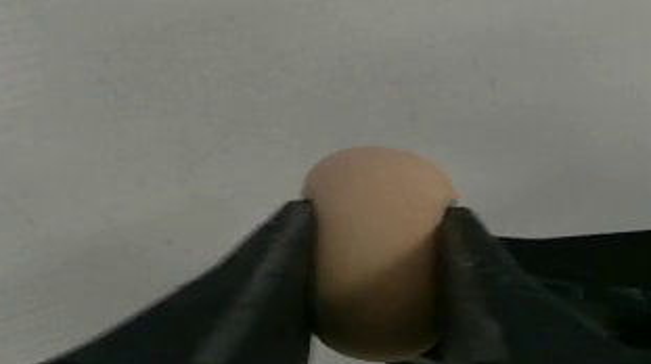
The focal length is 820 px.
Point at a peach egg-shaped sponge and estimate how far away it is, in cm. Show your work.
Position in the image: (379, 197)
Opposite edges: (379, 147), (379, 360)
Span in pixels = 360 - 147 = 213 px
Physical span ~ 3.6 cm
Distance from the camera = focal length * physical span / span in pixels = 820 * 3.6 / 213 = 13.9 cm
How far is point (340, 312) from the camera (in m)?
0.13
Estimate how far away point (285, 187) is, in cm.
34.8
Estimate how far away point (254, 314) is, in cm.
9.2
